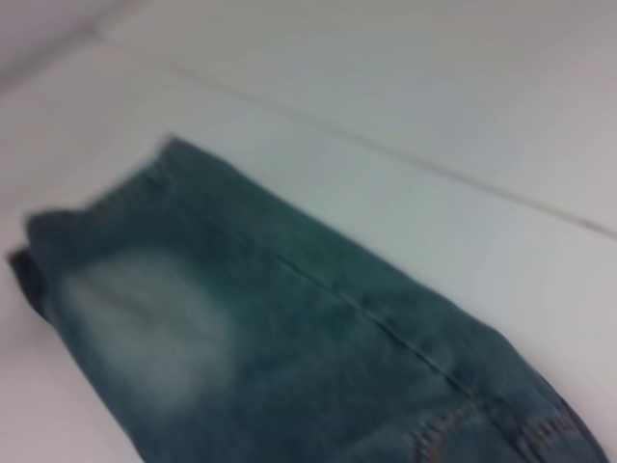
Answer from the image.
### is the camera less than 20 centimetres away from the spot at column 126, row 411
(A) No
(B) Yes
A

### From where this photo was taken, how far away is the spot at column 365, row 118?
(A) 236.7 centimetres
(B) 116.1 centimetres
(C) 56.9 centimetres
C

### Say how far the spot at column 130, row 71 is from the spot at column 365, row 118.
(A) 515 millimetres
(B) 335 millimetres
B

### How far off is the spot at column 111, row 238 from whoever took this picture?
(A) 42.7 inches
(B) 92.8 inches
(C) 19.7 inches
C

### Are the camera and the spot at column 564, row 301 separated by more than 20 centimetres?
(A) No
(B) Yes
B

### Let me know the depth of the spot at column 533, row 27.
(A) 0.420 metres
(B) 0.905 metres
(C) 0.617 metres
C

